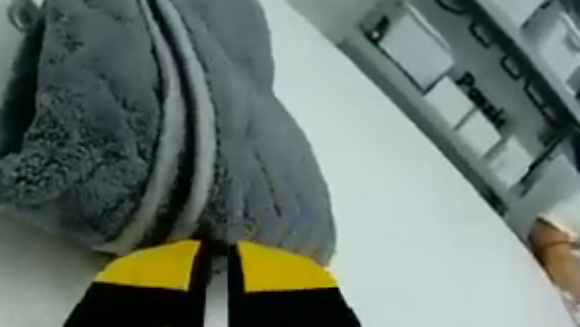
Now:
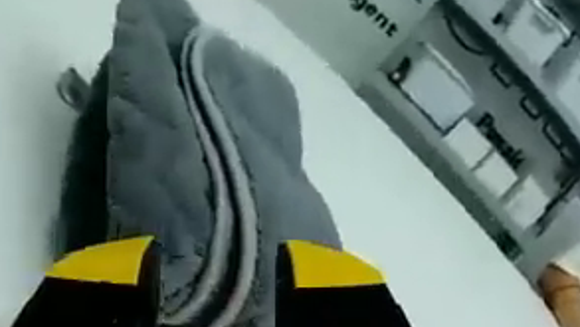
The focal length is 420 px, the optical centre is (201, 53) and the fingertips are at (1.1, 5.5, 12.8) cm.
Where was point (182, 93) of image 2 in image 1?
out of view
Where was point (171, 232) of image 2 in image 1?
[112, 130]
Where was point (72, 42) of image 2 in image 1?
out of view
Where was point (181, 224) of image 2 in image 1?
[123, 121]
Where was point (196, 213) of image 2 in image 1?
[142, 108]
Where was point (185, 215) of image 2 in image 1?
[128, 110]
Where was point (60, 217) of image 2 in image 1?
out of view
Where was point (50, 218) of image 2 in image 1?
out of view
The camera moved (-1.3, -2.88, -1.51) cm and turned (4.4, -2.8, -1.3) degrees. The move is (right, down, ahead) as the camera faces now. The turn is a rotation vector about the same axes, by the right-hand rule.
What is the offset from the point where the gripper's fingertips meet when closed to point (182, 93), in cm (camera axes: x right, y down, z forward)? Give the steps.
Same point in image 1: out of view, so can't triangulate
Estimated depth ≈ 17.0 cm
Right of the camera = (x - centre x) * depth / focal length = (182 - 201) * 17.0 / 420 = -0.8 cm
Down from the camera = (y - centre y) * depth / focal length = (93 - 53) * 17.0 / 420 = 1.6 cm
From the fingertips = (right, down, depth) - fingertips = (-0.8, 1.6, 17.0) - (1.1, 5.5, 12.8) = (-1.9, -3.9, 4.2) cm
Between the fingers? no
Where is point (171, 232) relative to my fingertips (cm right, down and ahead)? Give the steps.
Same point in image 1: (112, 130)
Lens distortion: too large to triangulate
Estimated depth ≈ 13.3 cm
Right of the camera ≈ -1.0 cm
Down from the camera ≈ 6.1 cm
From the fingertips = (right, down, depth) - fingertips = (-1.0, 6.1, 13.3) - (1.1, 5.5, 12.8) = (-2.1, 0.6, 0.5) cm
Between the fingers? maybe
